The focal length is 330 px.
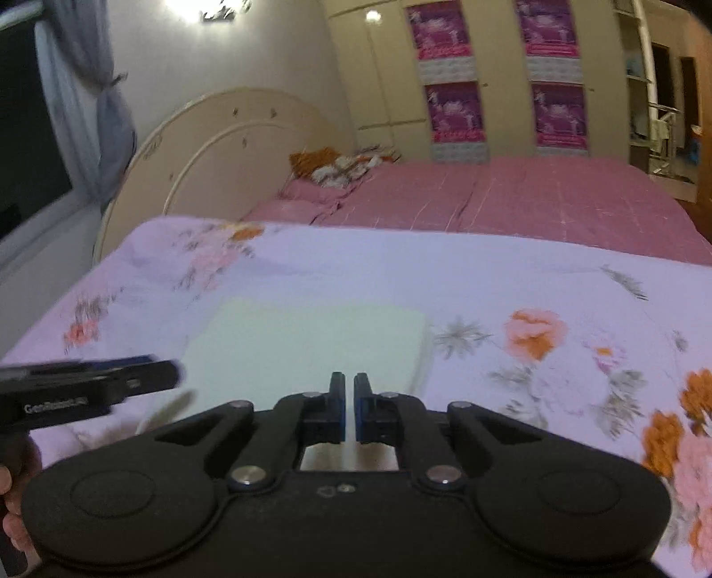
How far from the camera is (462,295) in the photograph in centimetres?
30.6

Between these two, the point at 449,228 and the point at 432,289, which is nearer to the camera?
the point at 432,289

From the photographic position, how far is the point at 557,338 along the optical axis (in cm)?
23.6

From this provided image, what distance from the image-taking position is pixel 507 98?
179.1 centimetres

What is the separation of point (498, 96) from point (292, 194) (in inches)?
62.61

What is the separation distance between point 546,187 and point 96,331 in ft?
4.948

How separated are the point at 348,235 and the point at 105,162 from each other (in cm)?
105.2

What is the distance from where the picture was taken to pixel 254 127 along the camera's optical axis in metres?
1.469

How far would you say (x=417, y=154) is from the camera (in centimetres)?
234.6

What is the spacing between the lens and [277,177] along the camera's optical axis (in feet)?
5.496

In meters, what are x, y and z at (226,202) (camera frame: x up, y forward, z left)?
(0.471, 1.406, 0.578)

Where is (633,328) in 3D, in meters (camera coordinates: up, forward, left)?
(-0.021, 0.215, -0.249)

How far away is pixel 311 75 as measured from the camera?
73.23 inches

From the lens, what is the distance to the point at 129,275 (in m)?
0.497

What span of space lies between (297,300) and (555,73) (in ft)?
7.855

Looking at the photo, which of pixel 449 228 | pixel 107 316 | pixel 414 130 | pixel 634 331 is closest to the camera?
pixel 634 331

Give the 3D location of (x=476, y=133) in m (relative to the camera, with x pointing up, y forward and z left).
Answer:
(1.233, 2.050, -0.891)

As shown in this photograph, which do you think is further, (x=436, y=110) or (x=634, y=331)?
(x=436, y=110)

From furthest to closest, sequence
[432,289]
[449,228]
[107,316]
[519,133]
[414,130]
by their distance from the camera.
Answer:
[414,130], [519,133], [449,228], [107,316], [432,289]

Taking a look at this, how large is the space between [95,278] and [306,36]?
2.191 metres

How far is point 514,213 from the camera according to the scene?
1.006 meters

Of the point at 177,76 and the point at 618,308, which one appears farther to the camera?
the point at 177,76

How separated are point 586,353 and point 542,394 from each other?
5.8 cm
